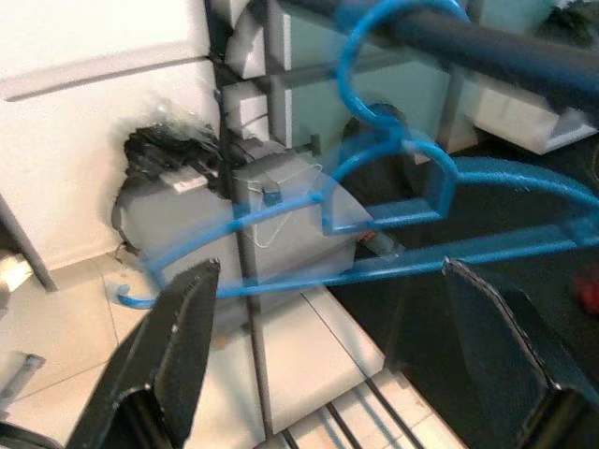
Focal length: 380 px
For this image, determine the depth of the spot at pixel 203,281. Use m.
0.098 meters
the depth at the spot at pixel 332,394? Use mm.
995 millimeters
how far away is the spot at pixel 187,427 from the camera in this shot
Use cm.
8.1 centimeters
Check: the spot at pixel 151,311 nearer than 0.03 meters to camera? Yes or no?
No
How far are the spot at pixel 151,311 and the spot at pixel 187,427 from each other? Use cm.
2.6 centimeters
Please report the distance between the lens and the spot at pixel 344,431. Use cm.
85.0 centimeters
